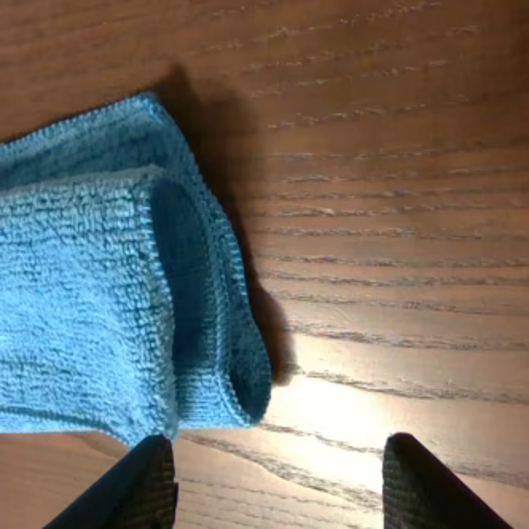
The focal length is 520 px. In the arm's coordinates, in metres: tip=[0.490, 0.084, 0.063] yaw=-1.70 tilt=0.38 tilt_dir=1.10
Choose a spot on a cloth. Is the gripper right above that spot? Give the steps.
Cloth: at (13, 300)
Spot straight below the gripper: (357, 331)
Error right in the image ≈ -0.109 m
Error up in the image ≈ 0.005 m
Image right, in the arm's axes = (cos(yaw), sin(yaw)) = (cos(-1.70), sin(-1.70)) = (-0.129, -0.992)
Image up, in the arm's axes = (-sin(yaw), cos(yaw)) = (0.992, -0.129)
Move = error right · image right + error up · image up = -0.109 · (-0.129, -0.992) + 0.005 · (0.992, -0.129) = (0.019, 0.107) m
Target = tip + move = (0.490, 0.084) + (0.019, 0.107) = (0.509, 0.191) m
Length of the move = √(0.019² + 0.107²) = 0.109 m
Lined up (within 0.02 m)? 0.109 ≥ 0.02, so no
